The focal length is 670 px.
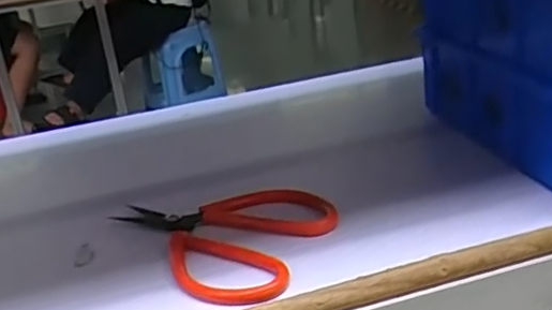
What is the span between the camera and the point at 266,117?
567 mm

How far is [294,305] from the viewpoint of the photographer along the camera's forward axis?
0.32 metres

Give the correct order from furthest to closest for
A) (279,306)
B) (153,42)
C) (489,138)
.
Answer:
(153,42)
(489,138)
(279,306)

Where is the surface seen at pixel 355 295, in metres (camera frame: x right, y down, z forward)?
(0.039, 0.068, 0.325)

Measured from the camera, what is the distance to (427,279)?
33.2cm

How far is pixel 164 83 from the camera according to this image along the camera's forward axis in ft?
9.36

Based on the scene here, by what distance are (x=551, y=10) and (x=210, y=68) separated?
266.4 centimetres

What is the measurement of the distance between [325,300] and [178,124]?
0.938ft

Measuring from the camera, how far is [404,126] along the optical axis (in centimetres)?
53.0

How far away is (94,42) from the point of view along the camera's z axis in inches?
105.25

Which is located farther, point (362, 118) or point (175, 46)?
point (175, 46)

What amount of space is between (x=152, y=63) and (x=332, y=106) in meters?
2.44

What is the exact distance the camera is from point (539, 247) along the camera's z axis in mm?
346

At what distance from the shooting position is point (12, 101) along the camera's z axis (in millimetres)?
2704

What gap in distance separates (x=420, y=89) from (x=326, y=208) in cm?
16.9

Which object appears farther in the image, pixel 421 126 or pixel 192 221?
pixel 421 126

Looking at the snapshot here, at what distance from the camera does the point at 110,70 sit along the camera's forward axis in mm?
2689

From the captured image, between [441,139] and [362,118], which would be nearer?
[441,139]

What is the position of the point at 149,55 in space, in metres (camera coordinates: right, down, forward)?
(-0.535, -0.421, 2.850)

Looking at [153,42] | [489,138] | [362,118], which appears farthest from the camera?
[153,42]

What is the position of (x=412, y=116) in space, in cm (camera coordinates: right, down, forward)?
(10.6, -3.0, 52.1)

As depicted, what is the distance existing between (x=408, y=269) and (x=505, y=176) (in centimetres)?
13.2
